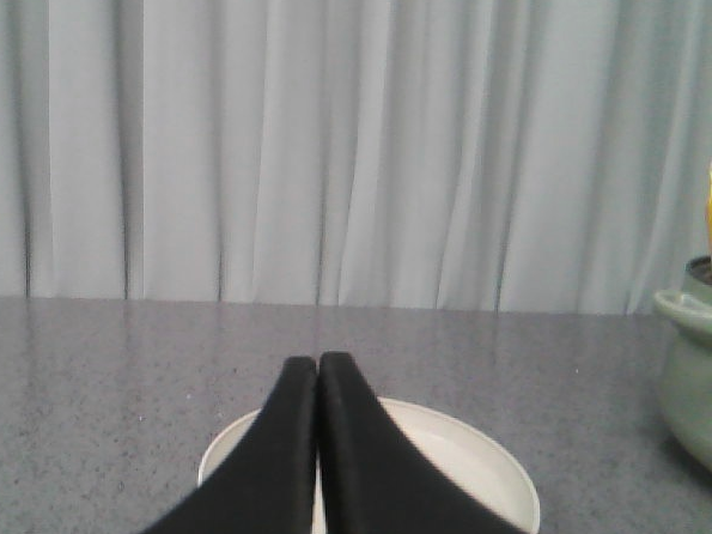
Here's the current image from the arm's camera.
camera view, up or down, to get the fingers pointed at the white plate It has to go down to point at the white plate.
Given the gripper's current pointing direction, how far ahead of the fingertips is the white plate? About 22.0 centimetres.
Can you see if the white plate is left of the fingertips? no
